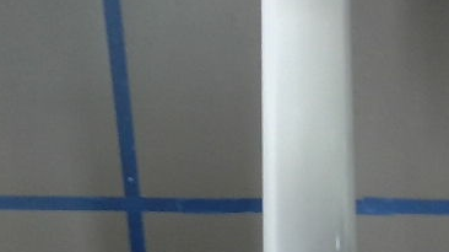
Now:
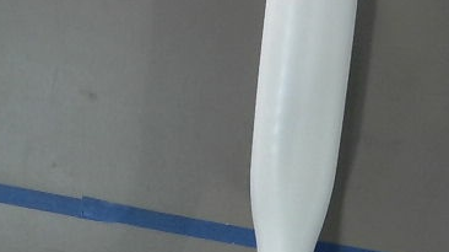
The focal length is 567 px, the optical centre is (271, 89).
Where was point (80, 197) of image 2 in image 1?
[366, 199]
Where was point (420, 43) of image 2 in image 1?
out of view
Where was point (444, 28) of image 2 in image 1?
out of view
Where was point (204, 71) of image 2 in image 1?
out of view
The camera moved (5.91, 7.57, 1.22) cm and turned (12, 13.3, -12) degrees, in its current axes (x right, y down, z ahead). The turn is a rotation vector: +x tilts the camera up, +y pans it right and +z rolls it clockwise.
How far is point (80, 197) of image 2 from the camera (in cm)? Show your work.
In image 1: (366, 199)
Lens distortion: small
Without the rotation = (366, 199) rotated by (-12, -13.3, 12) degrees = (196, 332)
Parallax in y = 332 - 197 = 135 px
Pixels from centre = 332 - 89 = 243 px
Depth = (focal length * move down - pixels from centre * move ahead) / parallax = (567 * 7.57 - 243 * 1.22) / 135 = (4292.19 - 296.46) / 135 = 3995.73 / 135 = 29.6 cm
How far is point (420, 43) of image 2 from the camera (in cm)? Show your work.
In image 1: out of view, so can't triangulate
Estimated depth ~ 30.0 cm
